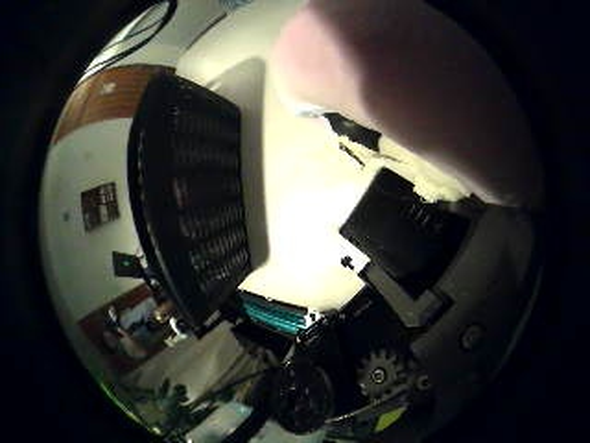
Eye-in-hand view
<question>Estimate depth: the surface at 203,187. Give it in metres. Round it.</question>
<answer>About 0.14 metres</answer>
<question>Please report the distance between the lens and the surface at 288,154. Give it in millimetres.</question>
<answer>About 165 millimetres</answer>
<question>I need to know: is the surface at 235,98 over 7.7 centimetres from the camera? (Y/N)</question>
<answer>Y</answer>
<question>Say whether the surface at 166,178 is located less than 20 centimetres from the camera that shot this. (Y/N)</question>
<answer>Y</answer>
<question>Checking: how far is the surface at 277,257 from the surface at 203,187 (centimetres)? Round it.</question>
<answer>About 15 centimetres</answer>
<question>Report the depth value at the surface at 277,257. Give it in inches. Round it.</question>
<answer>About 9 inches</answer>
